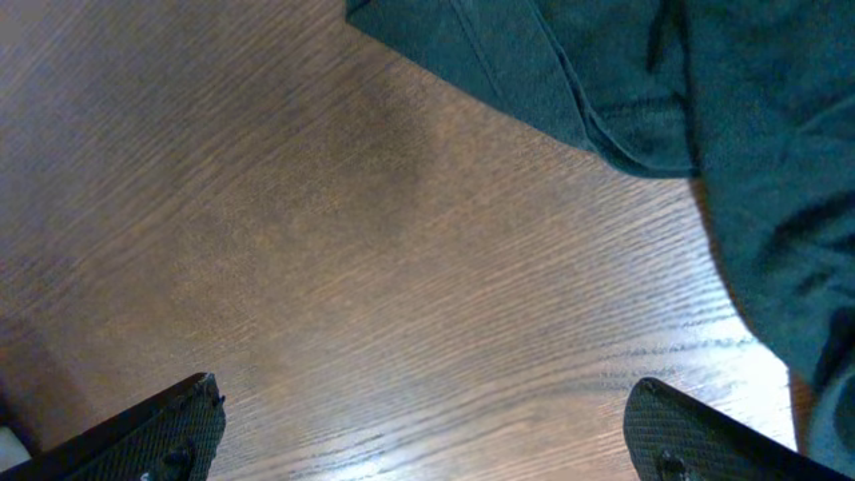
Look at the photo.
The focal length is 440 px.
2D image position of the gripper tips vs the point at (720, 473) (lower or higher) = Higher.
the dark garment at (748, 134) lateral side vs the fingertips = Right.
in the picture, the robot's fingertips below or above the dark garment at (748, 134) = Below.
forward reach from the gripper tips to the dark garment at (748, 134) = 3 in.
